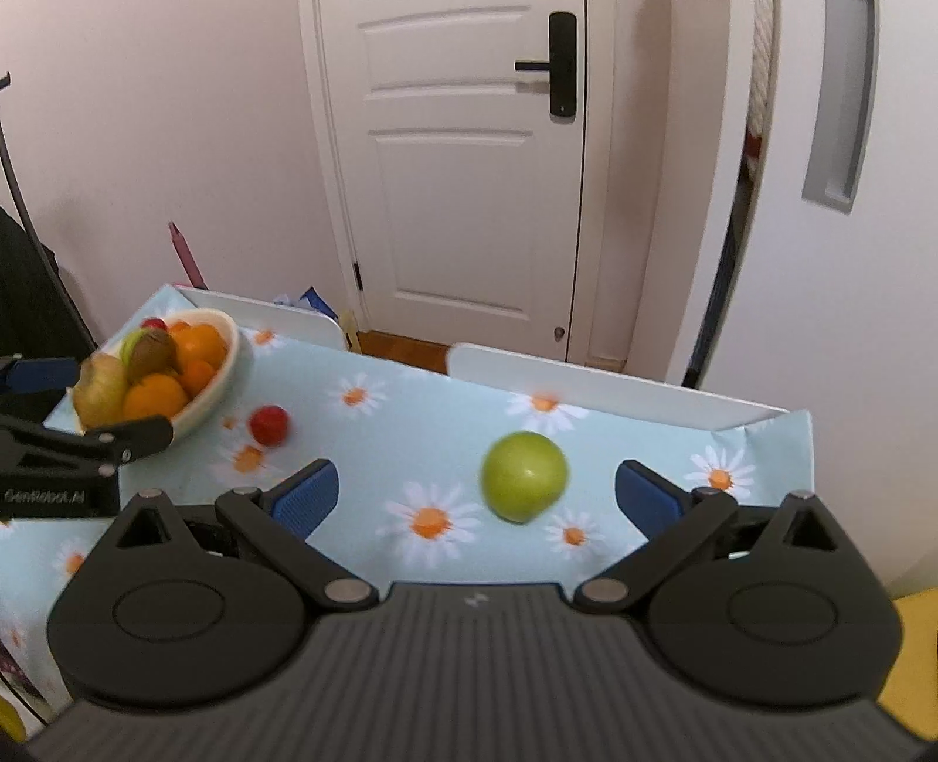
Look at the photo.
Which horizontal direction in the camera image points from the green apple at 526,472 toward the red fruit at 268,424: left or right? left
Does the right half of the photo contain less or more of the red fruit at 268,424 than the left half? less
